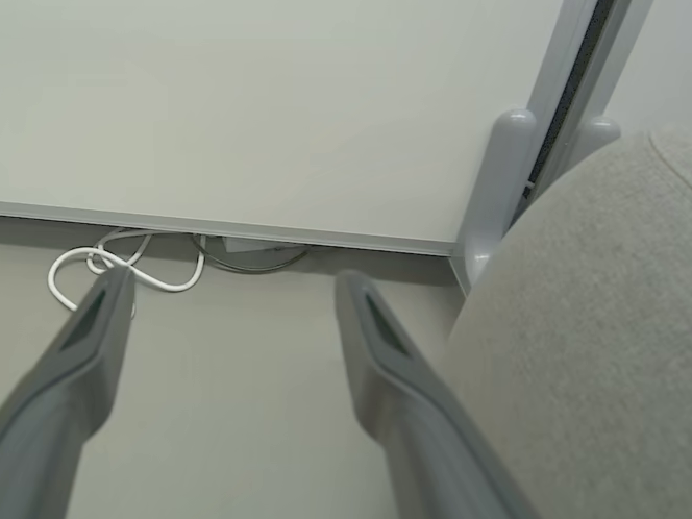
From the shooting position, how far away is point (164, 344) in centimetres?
53.6

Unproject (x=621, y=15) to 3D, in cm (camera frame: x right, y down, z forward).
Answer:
(24.0, -21.6, 49.8)

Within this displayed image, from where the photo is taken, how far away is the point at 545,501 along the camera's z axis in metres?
0.209

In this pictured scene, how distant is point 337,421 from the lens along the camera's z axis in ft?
1.646

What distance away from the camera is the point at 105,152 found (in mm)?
538

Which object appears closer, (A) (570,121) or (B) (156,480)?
(B) (156,480)

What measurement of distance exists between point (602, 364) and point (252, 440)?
34.5cm

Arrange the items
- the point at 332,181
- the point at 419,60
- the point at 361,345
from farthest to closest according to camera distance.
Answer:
the point at 332,181 > the point at 419,60 > the point at 361,345

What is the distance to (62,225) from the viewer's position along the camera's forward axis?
67.1cm

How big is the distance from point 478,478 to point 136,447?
0.443 metres

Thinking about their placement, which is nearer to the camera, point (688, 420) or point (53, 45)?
point (688, 420)

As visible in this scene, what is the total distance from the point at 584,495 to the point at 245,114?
0.447m

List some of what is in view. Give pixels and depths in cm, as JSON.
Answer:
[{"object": "pale wheeled partition panel", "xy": [97, 43], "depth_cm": 46.8}]

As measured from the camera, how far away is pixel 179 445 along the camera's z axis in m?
0.445

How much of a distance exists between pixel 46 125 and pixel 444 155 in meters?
0.435

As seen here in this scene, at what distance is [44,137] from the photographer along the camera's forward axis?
1.711 feet

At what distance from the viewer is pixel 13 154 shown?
0.531 m

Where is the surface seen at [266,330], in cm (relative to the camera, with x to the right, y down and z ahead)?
(-9.2, 8.2, 58.0)
